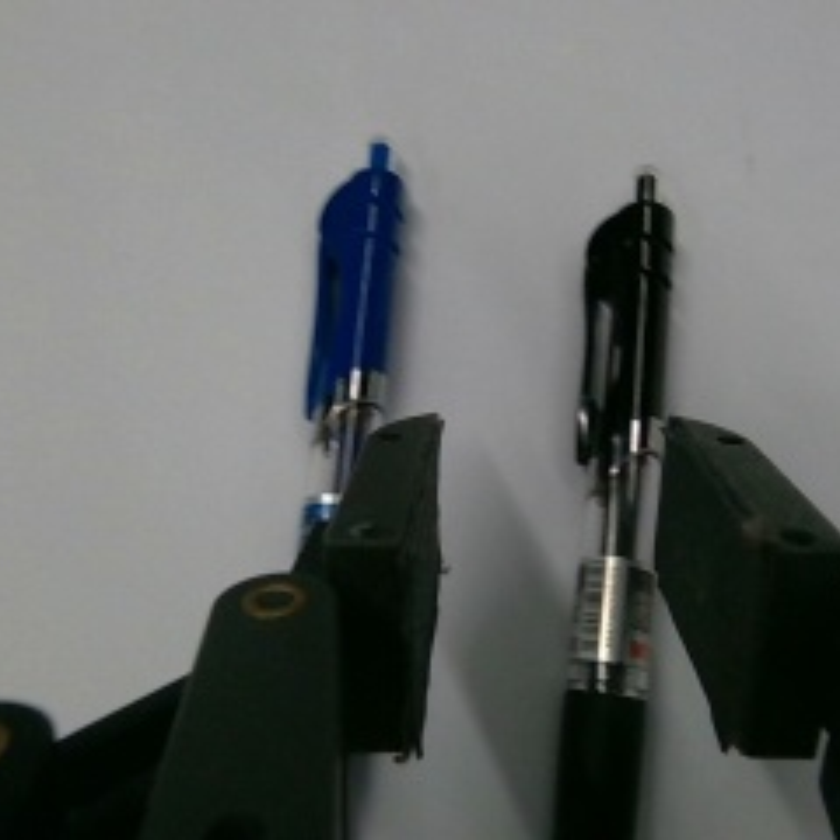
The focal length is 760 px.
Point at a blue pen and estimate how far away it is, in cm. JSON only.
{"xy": [358, 215], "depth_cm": 14.4}
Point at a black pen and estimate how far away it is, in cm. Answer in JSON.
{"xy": [628, 253], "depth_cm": 13.8}
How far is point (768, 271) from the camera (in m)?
0.14
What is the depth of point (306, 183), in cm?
15.9
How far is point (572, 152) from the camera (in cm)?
15.8
